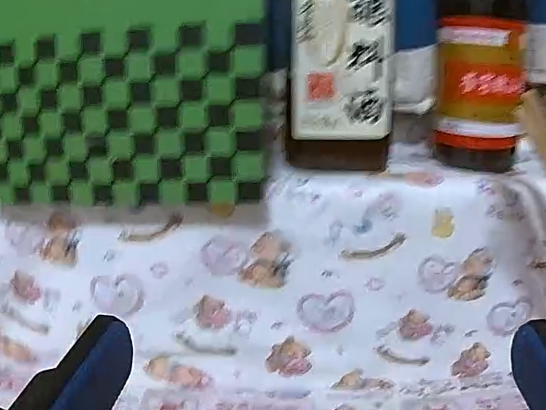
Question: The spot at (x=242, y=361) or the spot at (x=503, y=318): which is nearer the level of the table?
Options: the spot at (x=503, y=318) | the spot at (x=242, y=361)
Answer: the spot at (x=242, y=361)

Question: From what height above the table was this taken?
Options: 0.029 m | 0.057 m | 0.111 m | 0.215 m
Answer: 0.215 m

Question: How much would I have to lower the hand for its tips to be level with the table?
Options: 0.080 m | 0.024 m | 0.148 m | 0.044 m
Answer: 0.148 m

